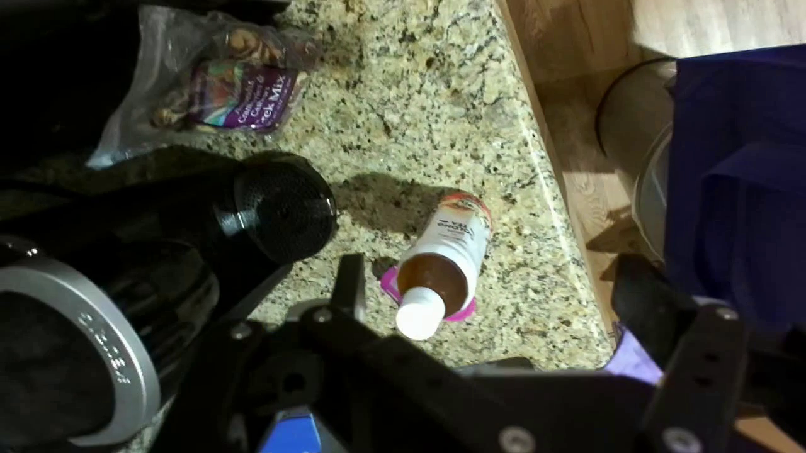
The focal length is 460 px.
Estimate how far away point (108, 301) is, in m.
0.263
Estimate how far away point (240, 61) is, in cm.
40.6
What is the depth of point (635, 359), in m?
0.543
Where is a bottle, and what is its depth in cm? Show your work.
Location: (441, 263)
Endpoints: (403, 256), (477, 276)
Size in the image = sqrt((477 - 403)^2 + (276 - 256)^2) = 77 px
Actual size: about 6.3 cm
Distance from the camera = focal length * actual size / size in the image = 460 * 6.3 / 77 = 37.6 cm
